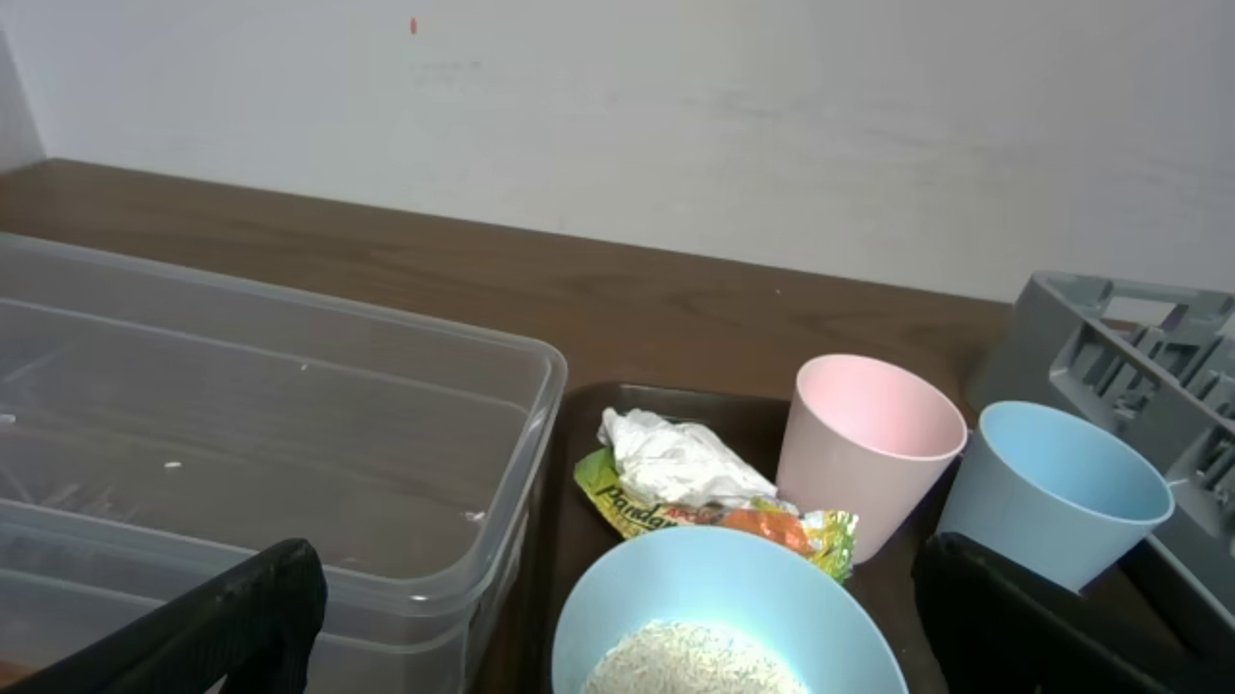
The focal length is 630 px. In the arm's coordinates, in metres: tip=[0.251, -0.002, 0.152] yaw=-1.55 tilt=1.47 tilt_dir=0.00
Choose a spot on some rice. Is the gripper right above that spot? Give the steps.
Rice: at (680, 656)
Going straight down, the gripper lands: below the picture
Error right in the picture ≈ 0.048 m
Error up in the picture ≈ 0.079 m
Picture right, in the arm's axes = (cos(yaw), sin(yaw)) = (cos(-1.55), sin(-1.55)) = (0.021, -1.000)
Picture up, in the arm's axes = (-sin(yaw), cos(yaw)) = (1.000, 0.021)
Move = error right * picture right + error up * picture up = 0.048 * (0.021, -1.000) + 0.079 * (1.000, 0.021) = (0.080, -0.046) m
Target = tip + move = (0.251, -0.002) + (0.080, -0.046) = (0.331, -0.048) m
Length of the move = sqrt(0.080^2 + (-0.046)^2) = 0.092 m
Lined up (within 0.02 m)? 0.092 >= 0.02, so no
